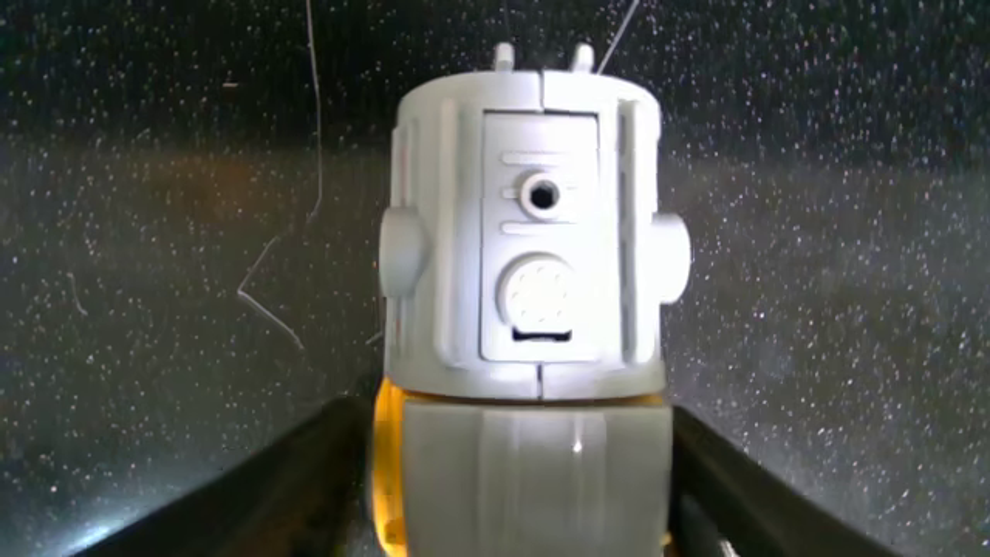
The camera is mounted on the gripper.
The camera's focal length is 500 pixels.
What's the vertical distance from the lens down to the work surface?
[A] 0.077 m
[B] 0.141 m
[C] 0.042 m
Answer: [B] 0.141 m
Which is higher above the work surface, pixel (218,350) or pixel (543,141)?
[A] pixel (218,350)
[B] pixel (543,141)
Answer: [B] pixel (543,141)
